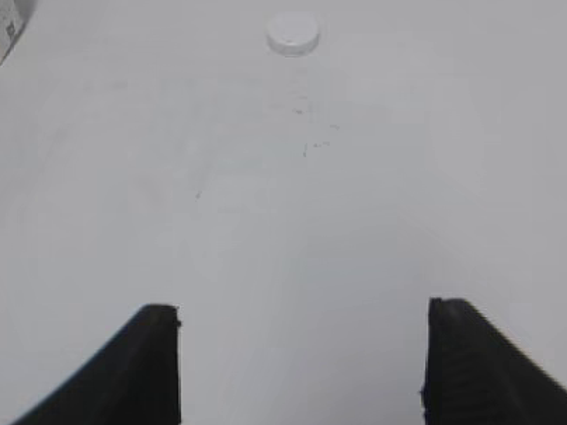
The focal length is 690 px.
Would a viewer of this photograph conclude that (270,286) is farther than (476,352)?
Yes

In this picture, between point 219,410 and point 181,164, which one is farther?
point 181,164

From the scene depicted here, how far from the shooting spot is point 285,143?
18.34 inches

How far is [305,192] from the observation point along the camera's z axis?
1.446 ft

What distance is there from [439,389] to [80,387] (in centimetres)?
5.5

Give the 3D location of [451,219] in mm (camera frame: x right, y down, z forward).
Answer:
(105, 4, 428)

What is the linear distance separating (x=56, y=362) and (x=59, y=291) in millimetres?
44

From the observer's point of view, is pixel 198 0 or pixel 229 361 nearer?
pixel 229 361

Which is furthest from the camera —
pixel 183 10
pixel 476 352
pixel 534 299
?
pixel 183 10

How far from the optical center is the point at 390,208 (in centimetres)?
43.3

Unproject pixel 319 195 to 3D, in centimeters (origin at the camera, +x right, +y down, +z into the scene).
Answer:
(2.3, -1.1, 44.0)

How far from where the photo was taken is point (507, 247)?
41.4 centimetres

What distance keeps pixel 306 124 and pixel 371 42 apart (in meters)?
0.099

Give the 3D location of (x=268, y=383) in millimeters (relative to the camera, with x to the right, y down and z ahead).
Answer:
(-8, 91, 366)

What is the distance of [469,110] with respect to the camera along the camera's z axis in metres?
0.483

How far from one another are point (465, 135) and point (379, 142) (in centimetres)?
6.0

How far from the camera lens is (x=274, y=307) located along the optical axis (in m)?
0.392

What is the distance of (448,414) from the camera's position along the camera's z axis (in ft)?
0.350

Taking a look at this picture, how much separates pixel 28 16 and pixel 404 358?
1.283 ft

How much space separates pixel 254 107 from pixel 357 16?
128 mm

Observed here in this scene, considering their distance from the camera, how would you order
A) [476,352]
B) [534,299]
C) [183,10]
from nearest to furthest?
1. [476,352]
2. [534,299]
3. [183,10]

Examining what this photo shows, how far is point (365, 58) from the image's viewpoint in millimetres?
516

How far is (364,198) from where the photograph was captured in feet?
1.437
